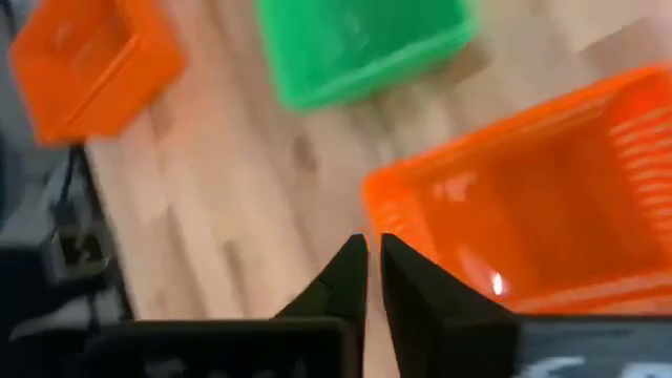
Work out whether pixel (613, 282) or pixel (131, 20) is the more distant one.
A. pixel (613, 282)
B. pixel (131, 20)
B
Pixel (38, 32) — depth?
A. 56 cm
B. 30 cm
B
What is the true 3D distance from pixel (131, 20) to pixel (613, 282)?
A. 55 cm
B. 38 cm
B
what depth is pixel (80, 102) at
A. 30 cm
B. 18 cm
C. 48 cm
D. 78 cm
A
